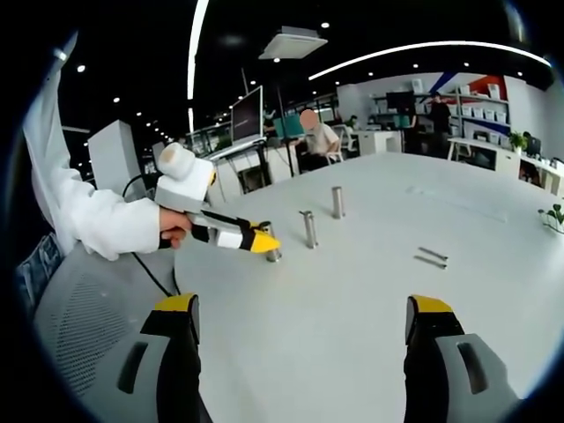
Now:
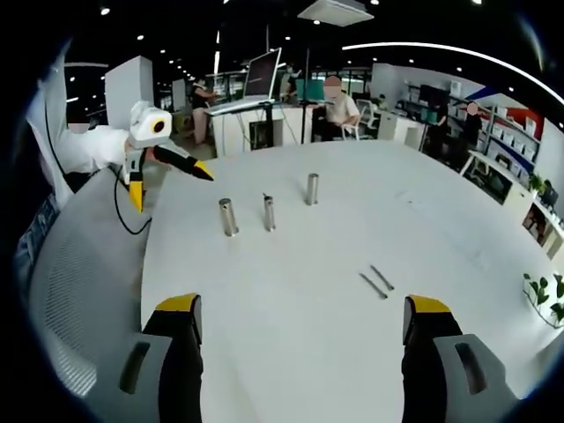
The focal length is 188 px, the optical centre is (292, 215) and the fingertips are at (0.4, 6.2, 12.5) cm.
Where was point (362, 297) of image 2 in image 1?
[426, 273]
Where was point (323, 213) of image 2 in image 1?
[354, 221]
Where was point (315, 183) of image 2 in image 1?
[339, 196]
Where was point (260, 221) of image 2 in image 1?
[299, 242]
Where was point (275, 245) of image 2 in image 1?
[325, 257]
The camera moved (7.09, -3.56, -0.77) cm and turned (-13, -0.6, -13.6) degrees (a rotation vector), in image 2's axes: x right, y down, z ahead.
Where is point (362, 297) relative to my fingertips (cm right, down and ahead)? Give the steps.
Match in image 1: (426, 273)
Lens distortion: too large to triangulate
Depth by eye ≈ 21.8 cm
Right of the camera ≈ 9.2 cm
Down from the camera ≈ 10.6 cm
Offset = (right, down, depth) − fingertips = (9.2, 10.6, 21.8) − (0.4, 6.2, 12.5) = (8.8, 4.4, 9.3) cm
Is that point where the fingertips would close? no
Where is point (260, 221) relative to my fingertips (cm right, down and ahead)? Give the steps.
Match in image 1: (299, 242)
Lens distortion: small
With the camera's turn undone = (299, 242) rotated by (13, 0.6, 13.6) degrees = (299, 201)
Parallax in x = 299 − 260 = 39 px
Pixels from centre = 299 − 292 = 7 px
Depth = (focal length × move right − pixels from centre × move ahead) / parallax = (188 × 7.09 − 7 × (-0.77)) / 39 = (1332.92 − (-5.39)) / 39 = 1338.31 / 39 = 34.3 cm
Right of the camera = (x − centre x) × depth / focal length = (260 − 292) × 34.3 / 188 = -5.8 cm
Down from the camera = (y − centre y) × depth / focal length = (221 − 215) × 34.3 / 188 = 1.1 cm
Offset = (right, down, depth) − fingertips = (-5.8, 1.1, 34.3) − (0.4, 6.2, 12.5) = (-6.2, -5.1, 21.8) cm
Is that point where the fingertips would close? no
